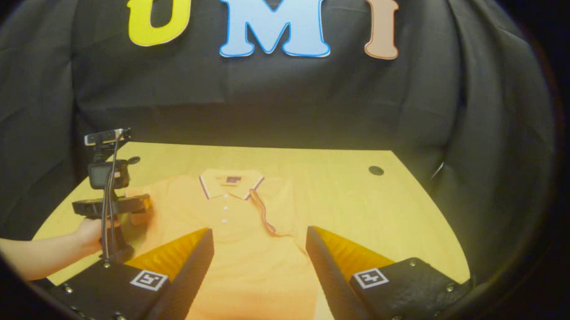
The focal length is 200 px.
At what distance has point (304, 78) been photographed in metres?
0.568

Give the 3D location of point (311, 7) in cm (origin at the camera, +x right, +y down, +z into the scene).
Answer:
(10.5, -52.3, 43.2)

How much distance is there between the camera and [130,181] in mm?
446

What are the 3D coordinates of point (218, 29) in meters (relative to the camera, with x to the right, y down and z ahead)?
(-0.194, -0.457, 0.462)

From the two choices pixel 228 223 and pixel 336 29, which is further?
pixel 336 29

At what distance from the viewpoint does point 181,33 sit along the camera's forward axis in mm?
452

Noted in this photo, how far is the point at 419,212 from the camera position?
42.2 centimetres

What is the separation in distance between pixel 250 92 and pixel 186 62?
24.9 cm

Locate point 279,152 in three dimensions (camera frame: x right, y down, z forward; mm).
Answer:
(-18, -26, 656)

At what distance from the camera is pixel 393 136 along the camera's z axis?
68.9 centimetres

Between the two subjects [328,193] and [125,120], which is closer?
[328,193]

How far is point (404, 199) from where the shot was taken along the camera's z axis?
0.472 metres

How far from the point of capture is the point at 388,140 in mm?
699

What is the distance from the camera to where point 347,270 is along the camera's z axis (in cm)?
8.9

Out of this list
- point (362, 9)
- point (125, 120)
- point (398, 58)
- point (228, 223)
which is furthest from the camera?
point (125, 120)

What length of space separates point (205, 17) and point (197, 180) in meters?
0.580

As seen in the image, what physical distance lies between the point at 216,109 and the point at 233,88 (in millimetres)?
99

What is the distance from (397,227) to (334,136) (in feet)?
1.356

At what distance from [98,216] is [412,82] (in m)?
0.942

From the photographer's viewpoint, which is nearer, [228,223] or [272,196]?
[228,223]

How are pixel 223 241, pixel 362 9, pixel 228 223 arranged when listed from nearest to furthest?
1. pixel 223 241
2. pixel 228 223
3. pixel 362 9

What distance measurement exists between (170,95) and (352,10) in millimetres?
703

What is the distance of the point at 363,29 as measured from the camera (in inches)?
18.45
